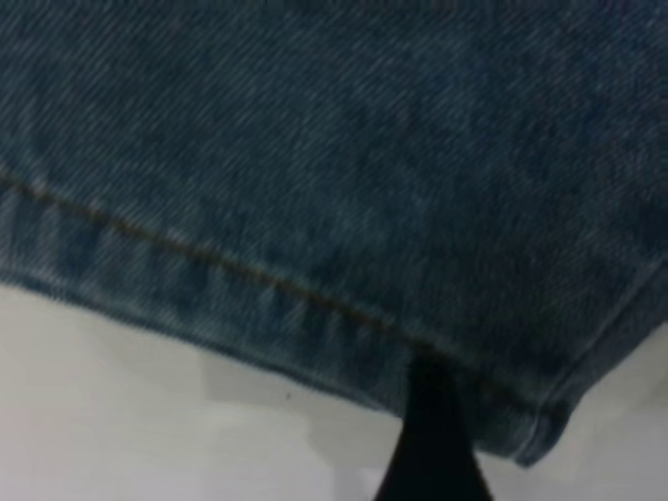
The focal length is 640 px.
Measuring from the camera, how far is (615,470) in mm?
127

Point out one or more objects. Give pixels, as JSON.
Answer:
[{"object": "stitched hem", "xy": [260, 303]}]

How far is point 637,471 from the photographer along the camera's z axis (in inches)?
4.96

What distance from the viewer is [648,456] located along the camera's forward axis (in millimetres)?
125

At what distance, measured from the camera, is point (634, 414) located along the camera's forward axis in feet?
0.400

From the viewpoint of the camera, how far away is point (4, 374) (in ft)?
0.421
